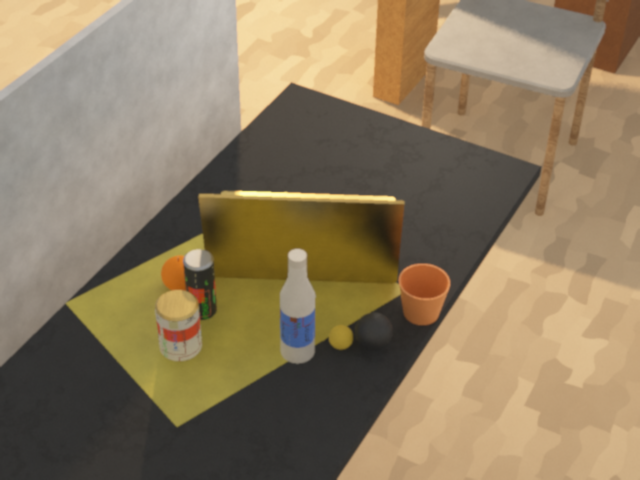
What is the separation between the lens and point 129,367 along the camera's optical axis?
2.002 m

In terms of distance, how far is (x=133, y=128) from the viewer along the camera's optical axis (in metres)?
2.402

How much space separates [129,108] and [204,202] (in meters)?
0.454

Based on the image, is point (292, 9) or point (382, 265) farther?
point (292, 9)

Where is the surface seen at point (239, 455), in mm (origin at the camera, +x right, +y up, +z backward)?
(-130, -349, -1867)

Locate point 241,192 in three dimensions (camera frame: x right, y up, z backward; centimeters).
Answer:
(-15.9, 9.6, -233.4)

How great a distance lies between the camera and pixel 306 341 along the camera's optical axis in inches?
78.02

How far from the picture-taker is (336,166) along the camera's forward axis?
2420 mm

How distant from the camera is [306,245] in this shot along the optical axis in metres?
2.083

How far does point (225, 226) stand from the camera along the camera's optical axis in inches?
80.75

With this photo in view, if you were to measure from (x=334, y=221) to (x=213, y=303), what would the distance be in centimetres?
26.5

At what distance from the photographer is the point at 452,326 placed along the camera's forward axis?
3.121m

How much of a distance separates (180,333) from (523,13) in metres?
1.897

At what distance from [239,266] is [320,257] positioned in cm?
15.4

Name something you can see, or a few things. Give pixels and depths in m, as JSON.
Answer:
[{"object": "ball", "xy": [340, 337], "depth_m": 2.010}, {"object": "cup", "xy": [423, 288], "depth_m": 2.114}]

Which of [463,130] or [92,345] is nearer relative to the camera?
[92,345]

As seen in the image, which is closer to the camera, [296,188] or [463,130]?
[296,188]

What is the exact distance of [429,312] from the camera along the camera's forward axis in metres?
2.055
